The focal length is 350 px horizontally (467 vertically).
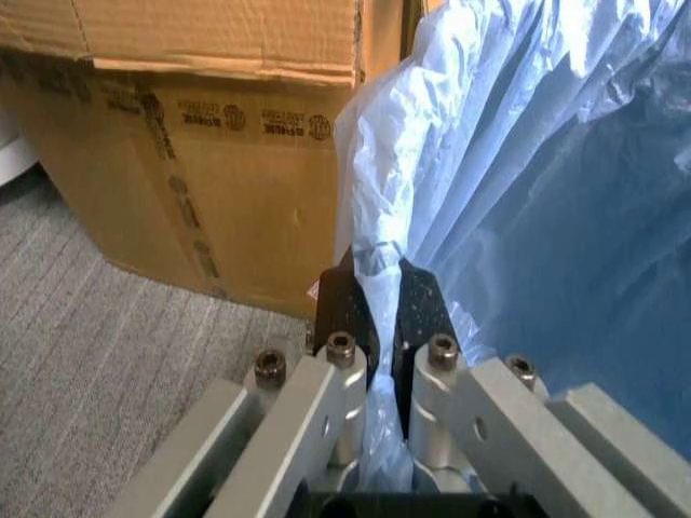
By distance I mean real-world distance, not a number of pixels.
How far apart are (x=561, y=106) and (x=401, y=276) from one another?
11.9cm

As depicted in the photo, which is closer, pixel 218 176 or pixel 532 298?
pixel 532 298

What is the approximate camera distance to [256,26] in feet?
0.999

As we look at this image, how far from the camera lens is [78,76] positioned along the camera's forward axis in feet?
1.316

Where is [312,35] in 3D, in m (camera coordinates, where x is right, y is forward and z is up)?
(-0.024, 0.301, 0.145)

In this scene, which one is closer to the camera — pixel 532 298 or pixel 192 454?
pixel 192 454

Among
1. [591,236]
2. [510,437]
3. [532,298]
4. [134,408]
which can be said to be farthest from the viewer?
[134,408]

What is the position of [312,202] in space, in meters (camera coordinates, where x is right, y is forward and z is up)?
(-0.036, 0.452, 0.055)

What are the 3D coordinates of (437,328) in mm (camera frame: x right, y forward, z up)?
(27, 98, -15)

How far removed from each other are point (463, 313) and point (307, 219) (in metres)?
0.262

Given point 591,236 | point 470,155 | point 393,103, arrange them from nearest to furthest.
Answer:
point 393,103, point 470,155, point 591,236

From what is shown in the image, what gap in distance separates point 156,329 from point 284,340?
0.233 meters

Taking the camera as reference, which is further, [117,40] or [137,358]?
[137,358]

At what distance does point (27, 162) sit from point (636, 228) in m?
0.997

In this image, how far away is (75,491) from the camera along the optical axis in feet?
1.599

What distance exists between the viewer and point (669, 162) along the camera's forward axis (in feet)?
0.563

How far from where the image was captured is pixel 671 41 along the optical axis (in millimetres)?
150

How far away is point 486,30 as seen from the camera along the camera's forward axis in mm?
130

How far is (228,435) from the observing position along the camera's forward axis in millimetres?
74

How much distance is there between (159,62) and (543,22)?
1.080ft

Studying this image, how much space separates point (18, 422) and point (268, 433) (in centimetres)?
68.8

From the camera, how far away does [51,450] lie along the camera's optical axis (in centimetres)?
51.4

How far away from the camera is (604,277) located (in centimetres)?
21.4
